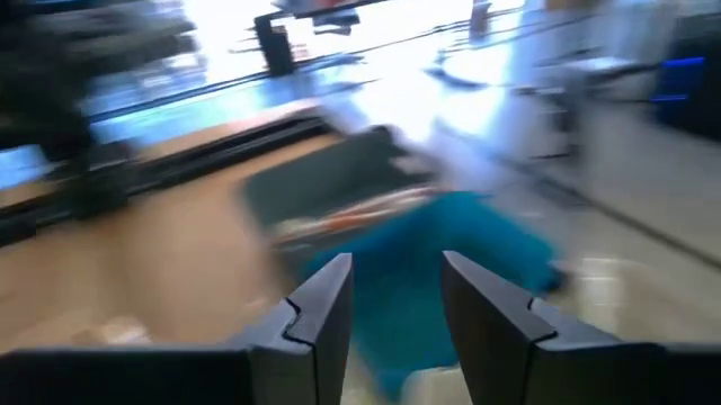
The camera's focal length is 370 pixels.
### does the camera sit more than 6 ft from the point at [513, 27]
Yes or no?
yes

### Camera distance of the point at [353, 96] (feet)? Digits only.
9.8

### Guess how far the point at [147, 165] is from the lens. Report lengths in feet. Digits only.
1.9

